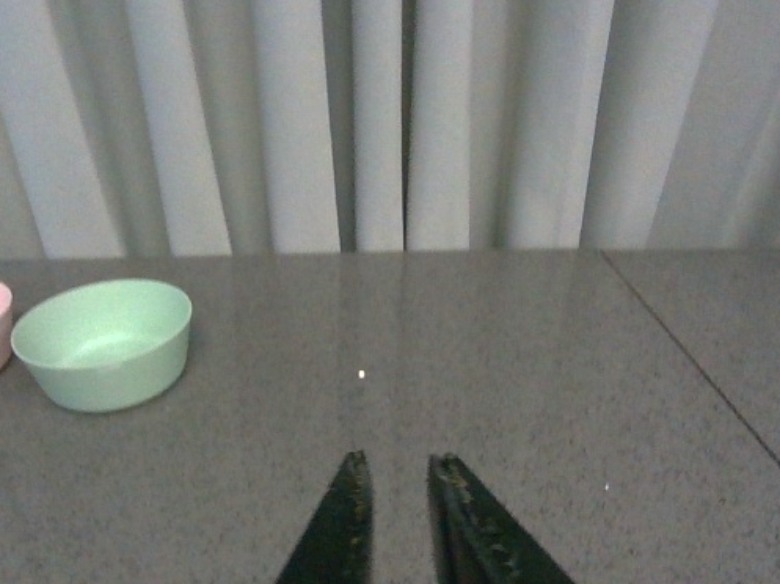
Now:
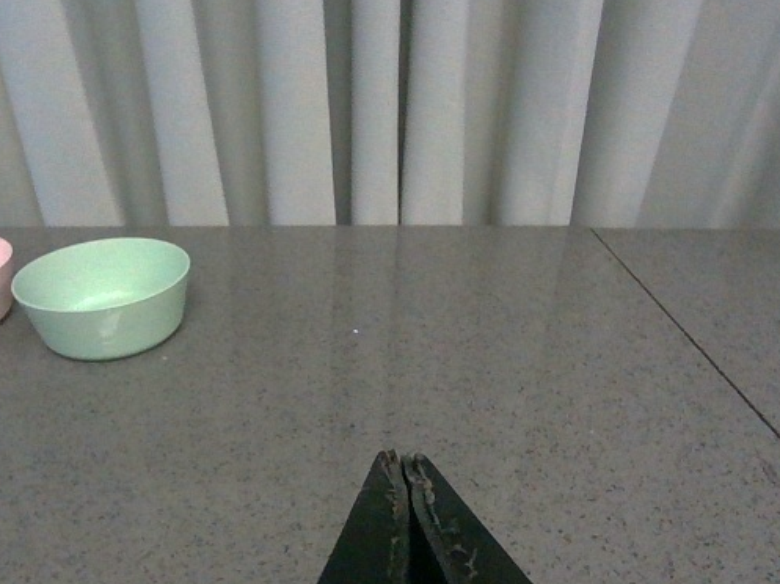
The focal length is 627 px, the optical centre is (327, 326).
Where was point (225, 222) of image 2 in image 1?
[227, 250]
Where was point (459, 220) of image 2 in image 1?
[465, 245]
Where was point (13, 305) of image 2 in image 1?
[13, 356]
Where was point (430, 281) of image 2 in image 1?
[437, 314]
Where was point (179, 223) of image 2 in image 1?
[181, 253]
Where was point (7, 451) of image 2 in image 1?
[9, 518]
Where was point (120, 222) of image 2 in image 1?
[121, 252]
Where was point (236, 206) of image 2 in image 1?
[238, 233]
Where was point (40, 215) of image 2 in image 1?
[40, 246]
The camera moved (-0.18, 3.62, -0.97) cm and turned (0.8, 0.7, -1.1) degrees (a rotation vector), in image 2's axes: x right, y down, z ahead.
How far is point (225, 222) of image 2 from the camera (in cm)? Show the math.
Same point in image 1: (227, 250)
Lens distortion: small
With the camera's turn undone = (227, 250) rotated by (-0.8, -0.7, 1.1) degrees = (221, 257)
Parallax in y = 257 - 222 = 35 px
Pixels from centre = 257 - 326 = -69 px
Depth = (focal length * move down - pixels from centre * move ahead) / parallax = (627 * 3.62 - (-69) * (-0.97)) / 35 = (2269.74 - 66.93) / 35 = 2202.81 / 35 = 62.9 cm
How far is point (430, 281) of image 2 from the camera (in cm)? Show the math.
Same point in image 1: (437, 314)
Lens distortion: small
With the camera's turn undone = (437, 314) rotated by (-0.8, -0.7, 1.1) degrees = (429, 325)
Parallax in y = 325 - 281 = 44 px
Pixels from centre = 325 - 326 = -1 px
Depth = (focal length * move down - pixels from centre * move ahead) / parallax = (627 * 3.62 - (-1) * (-0.97)) / 44 = (2269.74 - 0.97) / 44 = 2268.77 / 44 = 51.6 cm
